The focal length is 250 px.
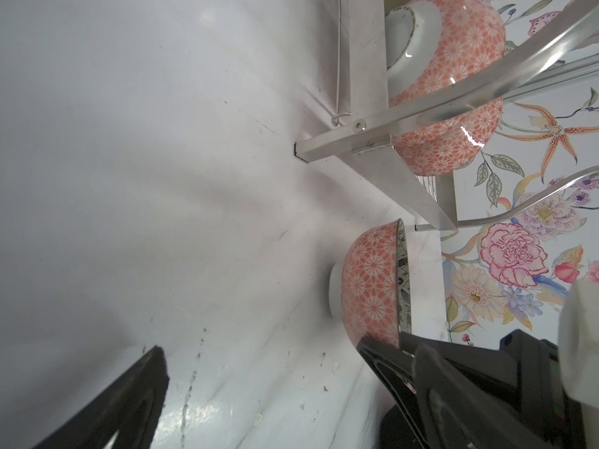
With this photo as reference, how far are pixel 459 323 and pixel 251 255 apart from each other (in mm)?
786

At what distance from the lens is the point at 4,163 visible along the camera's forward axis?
0.257 feet

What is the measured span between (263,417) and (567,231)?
82.4cm

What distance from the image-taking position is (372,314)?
6.79 inches

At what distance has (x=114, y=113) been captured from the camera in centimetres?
10.4

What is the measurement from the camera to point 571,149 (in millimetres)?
644

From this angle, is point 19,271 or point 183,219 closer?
point 19,271

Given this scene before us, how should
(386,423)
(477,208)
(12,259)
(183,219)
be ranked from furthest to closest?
(477,208), (386,423), (183,219), (12,259)

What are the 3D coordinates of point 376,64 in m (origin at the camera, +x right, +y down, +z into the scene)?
(0.058, -0.113, 0.189)

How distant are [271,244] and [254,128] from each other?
7.6cm

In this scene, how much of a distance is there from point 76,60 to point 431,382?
17.2 cm

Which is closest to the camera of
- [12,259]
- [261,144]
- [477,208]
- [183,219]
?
[12,259]

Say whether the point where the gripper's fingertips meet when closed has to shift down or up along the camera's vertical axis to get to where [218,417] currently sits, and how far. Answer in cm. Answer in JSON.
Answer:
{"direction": "down", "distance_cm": 4.7}

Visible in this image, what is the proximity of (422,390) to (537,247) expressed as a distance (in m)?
0.79

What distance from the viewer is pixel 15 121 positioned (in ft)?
0.27

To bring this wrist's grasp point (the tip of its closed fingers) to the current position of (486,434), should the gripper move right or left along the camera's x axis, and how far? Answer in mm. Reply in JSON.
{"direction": "right", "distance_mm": 50}

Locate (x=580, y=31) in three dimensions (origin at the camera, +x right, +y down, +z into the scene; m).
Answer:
(0.128, -0.082, 0.117)

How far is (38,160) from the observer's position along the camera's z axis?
8.5cm

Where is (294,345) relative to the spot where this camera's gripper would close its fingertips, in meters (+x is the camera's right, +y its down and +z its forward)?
(0.000, 0.035, 0.093)

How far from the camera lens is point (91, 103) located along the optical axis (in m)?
0.10

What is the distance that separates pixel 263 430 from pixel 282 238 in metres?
0.11

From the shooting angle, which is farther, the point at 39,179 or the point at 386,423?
the point at 386,423

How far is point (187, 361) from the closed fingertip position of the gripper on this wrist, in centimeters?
6.0

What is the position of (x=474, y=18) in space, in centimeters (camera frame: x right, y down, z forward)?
(11.9, -13.2, 17.2)

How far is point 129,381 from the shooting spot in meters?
0.07

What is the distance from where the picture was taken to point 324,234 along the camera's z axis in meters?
0.23

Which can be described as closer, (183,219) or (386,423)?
(183,219)
